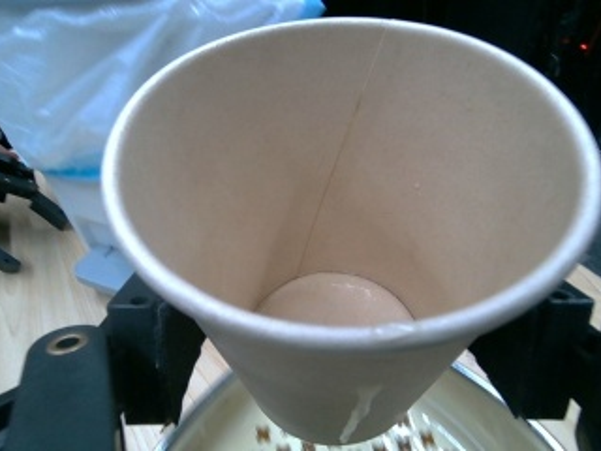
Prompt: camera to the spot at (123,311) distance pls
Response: Its depth is about 67 mm.

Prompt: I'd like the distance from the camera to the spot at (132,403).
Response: Looks like 72 mm.

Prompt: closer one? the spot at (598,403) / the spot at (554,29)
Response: The spot at (598,403), by the look of it.

